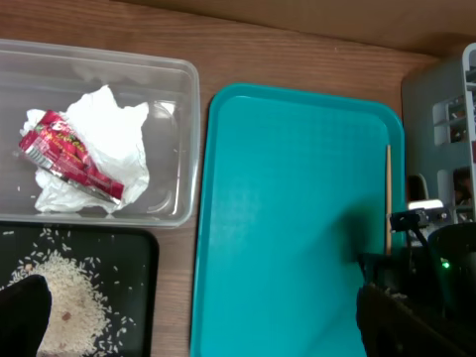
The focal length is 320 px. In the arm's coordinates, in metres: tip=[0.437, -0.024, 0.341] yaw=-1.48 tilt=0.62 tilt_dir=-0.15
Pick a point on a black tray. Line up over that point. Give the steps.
Black tray: pixel (126, 247)
Where the gripper would land: (159, 240)
Offset right in the picture ≈ -0.042 m
Offset up in the picture ≈ -0.009 m
Picture right, in the arm's axes = (cos(yaw), sin(yaw)) = (cos(-1.48), sin(-1.48)) = (0.091, -0.996)
Picture up, in the arm's axes = (-sin(yaw), cos(yaw)) = (0.996, 0.091)
Move = offset right × picture right + offset up × picture up = -0.042 × (0.091, -0.996) + (-0.009) × (0.996, 0.091) = (-0.013, 0.041) m
Goal = tip + move = (0.437, -0.024) + (-0.013, 0.041) = (0.424, 0.017) m
Distance to move = √((-0.013)² + 0.041²) = 0.043 m
Lined up to begin with (within 0.02 m)? 0.043 ≥ 0.02, so no
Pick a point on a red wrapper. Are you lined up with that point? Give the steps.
Red wrapper: pixel (51, 145)
Where the gripper would land: (159, 240)
Offset right in the picture ≈ -0.131 m
Offset up in the picture ≈ 0.112 m
Picture right, in the arm's axes = (cos(yaw), sin(yaw)) = (cos(-1.48), sin(-1.48)) = (0.091, -0.996)
Picture up, in the arm's axes = (-sin(yaw), cos(yaw)) = (0.996, 0.091)
Move = offset right × picture right + offset up × picture up = -0.131 × (0.091, -0.996) + 0.112 × (0.996, 0.091) = (0.100, 0.141) m
Goal = tip + move = (0.437, -0.024) + (0.100, 0.141) = (0.537, 0.117) m
Distance to move = √(0.100² + 0.141²) = 0.173 m
Lined up (within 0.02 m)? 0.173 ≥ 0.02, so no
